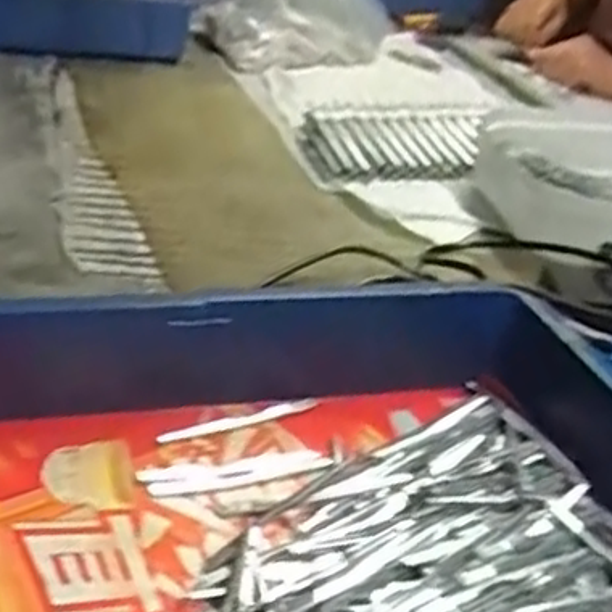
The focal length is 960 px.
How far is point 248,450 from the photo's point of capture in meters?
0.536

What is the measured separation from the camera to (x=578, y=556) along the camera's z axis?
47.5 centimetres

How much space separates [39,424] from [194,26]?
843 millimetres

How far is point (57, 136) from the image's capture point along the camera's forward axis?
90.1cm

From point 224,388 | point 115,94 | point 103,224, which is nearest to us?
point 224,388

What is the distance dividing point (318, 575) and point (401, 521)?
61mm

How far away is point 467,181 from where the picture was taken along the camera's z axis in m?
0.934

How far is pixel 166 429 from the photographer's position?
0.540 meters

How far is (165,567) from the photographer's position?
17.86 inches

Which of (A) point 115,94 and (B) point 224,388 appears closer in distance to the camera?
(B) point 224,388

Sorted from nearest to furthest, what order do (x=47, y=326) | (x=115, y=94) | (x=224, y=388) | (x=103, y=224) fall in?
(x=47, y=326) → (x=224, y=388) → (x=103, y=224) → (x=115, y=94)

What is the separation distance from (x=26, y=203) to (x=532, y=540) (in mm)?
496

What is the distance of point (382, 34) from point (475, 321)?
772 mm

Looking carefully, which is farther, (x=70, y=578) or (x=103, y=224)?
(x=103, y=224)

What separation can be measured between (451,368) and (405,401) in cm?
3.8

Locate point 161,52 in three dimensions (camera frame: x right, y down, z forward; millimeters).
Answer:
(-186, -326, 1231)

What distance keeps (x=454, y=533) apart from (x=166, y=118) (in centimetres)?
69.9

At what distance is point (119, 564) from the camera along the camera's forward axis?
0.452 metres

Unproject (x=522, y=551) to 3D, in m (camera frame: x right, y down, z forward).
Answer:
(0.105, 0.119, 0.469)

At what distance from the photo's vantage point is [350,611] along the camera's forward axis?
0.427m

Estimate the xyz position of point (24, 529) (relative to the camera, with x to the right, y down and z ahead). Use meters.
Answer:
(-0.137, 0.109, 0.462)

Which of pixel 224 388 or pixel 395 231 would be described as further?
pixel 395 231

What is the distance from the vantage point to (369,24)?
1265 millimetres
